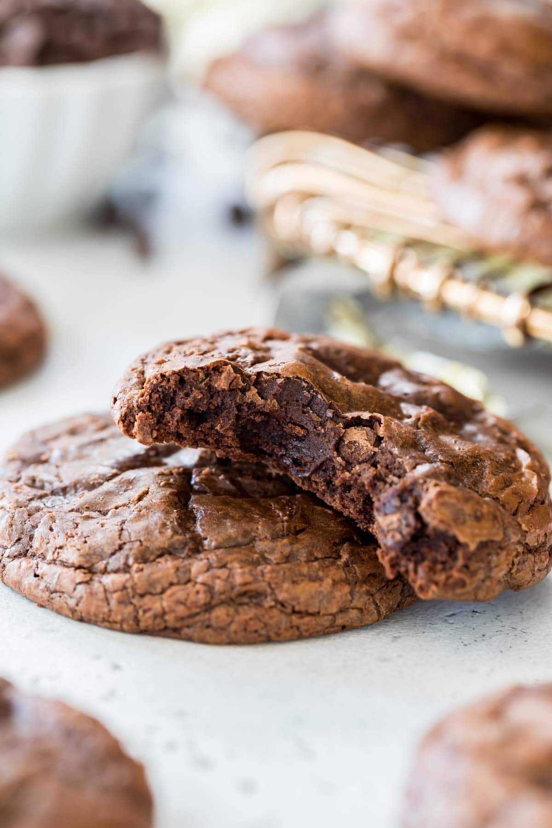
Along the optical axis, the point at (112, 119) is offset behind the point at (31, 340) by 0.064 m.
The scene depth at the point at (442, 300) is 0.347 m.
Taking depth into account, the point at (31, 340) and the blurred cookie in background at (326, 91) are 0.113 m apart.
The z-distance from the camera to the blurred cookie in background at (326, 91) is 0.383 m.
In this image, the depth of the point at (380, 659) is roughly 0.267 m.
